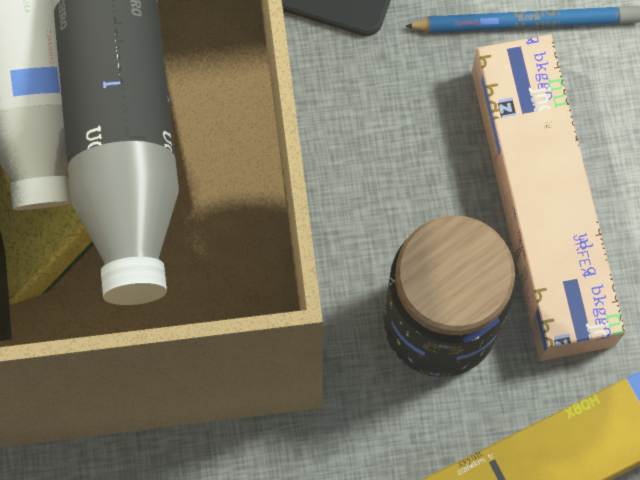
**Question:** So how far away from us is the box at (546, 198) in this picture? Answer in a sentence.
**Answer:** In this image, the depth of the box at (546, 198) is roughly 98.5cm.

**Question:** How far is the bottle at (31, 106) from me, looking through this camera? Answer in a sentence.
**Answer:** From where the picture was taken, the bottle at (31, 106) is about 87.3cm away.

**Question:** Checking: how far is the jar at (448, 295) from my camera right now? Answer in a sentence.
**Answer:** The jar at (448, 295) has a depth from the camera of 89.0cm.

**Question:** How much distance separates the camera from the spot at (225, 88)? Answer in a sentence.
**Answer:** Relative to the camera, the spot at (225, 88) sits at a depth of 104.2cm.

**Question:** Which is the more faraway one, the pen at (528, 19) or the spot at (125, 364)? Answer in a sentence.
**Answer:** Of the pen at (528, 19) and the spot at (125, 364), the camera is farther from the pen at (528, 19).

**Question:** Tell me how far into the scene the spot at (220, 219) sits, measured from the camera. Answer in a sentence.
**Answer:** From where the picture was taken, the spot at (220, 219) is about 102.0cm away.

